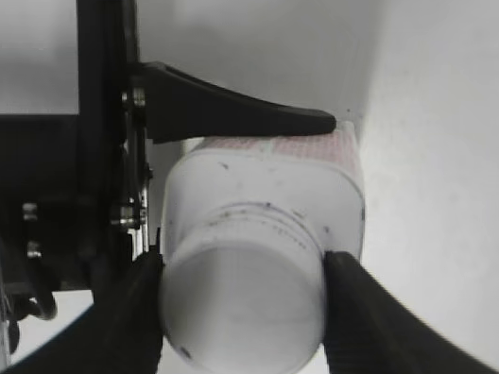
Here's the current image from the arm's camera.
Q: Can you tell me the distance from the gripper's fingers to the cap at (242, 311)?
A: Approximately 22 mm.
